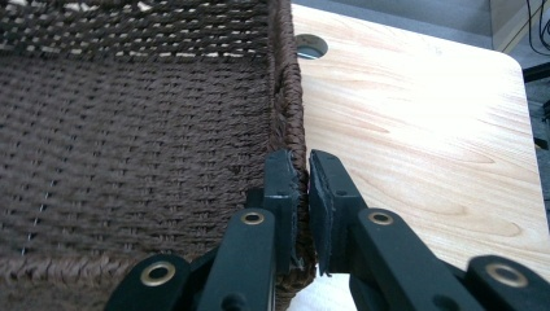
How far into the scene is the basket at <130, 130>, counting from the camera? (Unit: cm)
~24.6 cm.
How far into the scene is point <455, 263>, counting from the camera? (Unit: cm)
~20.7 cm.
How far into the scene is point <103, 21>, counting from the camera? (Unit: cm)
~28.1 cm.
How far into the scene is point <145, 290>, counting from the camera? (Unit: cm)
~5.0 cm.
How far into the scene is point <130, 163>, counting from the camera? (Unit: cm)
~22.6 cm.
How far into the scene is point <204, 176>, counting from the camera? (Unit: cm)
~21.9 cm.
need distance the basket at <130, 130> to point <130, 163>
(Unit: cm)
~3.6 cm.
